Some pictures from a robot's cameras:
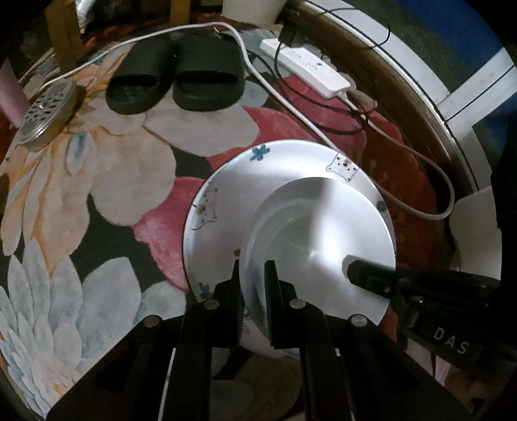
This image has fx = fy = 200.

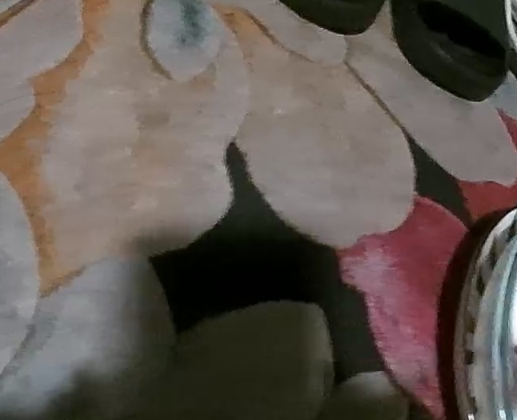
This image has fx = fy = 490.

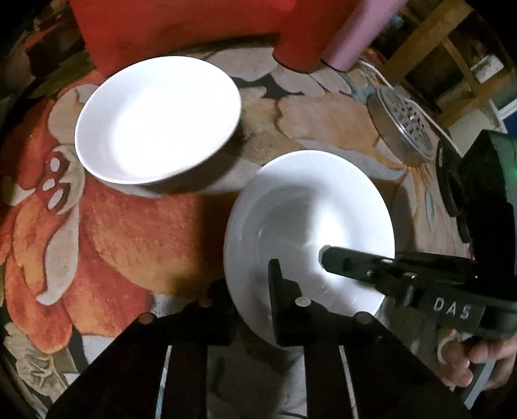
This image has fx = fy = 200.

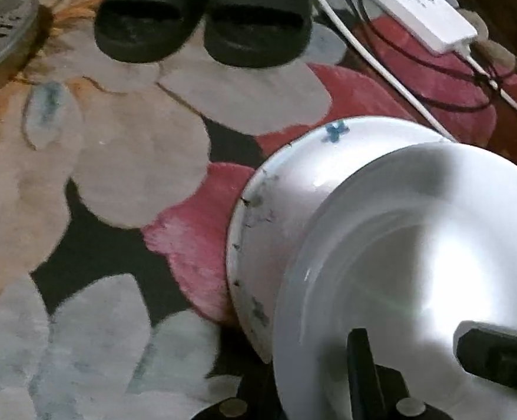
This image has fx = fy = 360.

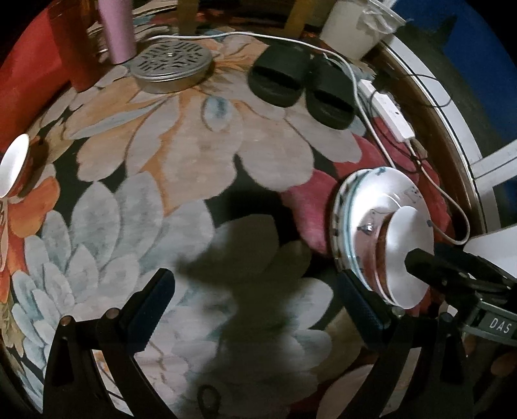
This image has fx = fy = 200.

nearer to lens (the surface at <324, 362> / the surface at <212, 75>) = The surface at <324, 362>
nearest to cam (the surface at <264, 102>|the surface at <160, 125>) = The surface at <160, 125>
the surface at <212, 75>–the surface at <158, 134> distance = 15.0 cm
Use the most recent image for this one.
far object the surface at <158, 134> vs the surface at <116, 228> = The surface at <158, 134>
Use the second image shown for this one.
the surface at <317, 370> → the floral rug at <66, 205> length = 13.3 cm
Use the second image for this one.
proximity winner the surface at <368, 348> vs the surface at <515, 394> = The surface at <515, 394>
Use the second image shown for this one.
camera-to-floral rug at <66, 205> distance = 20.3 cm
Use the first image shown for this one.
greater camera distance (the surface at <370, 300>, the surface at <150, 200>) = The surface at <150, 200>
